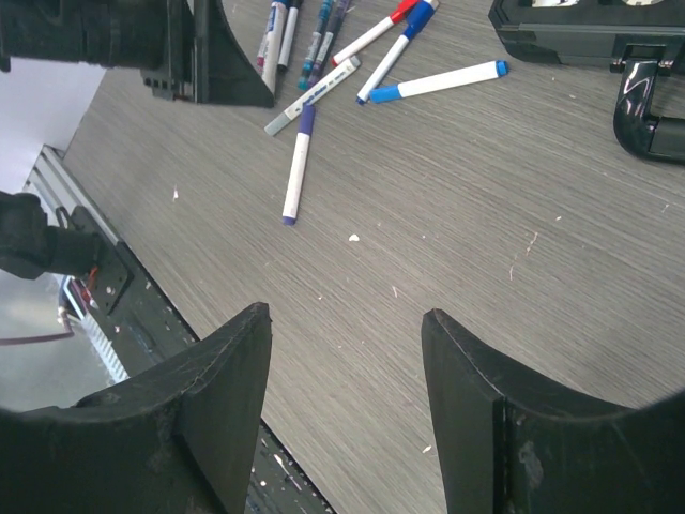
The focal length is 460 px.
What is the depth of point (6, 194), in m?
0.54
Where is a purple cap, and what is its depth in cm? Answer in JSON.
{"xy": [307, 118], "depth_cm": 46.5}
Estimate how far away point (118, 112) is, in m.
0.69
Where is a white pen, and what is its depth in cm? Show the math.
Position in the image: (332, 79)
Endpoints: (266, 132), (357, 59)
Span in the image = √((357 - 266)² + (132 - 59)²) = 117 px
Actual span ≈ 12.1 cm
Distance = focal length · actual span / span in the image = 460 · 12.1 / 117 = 47.6 cm
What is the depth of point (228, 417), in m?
0.10
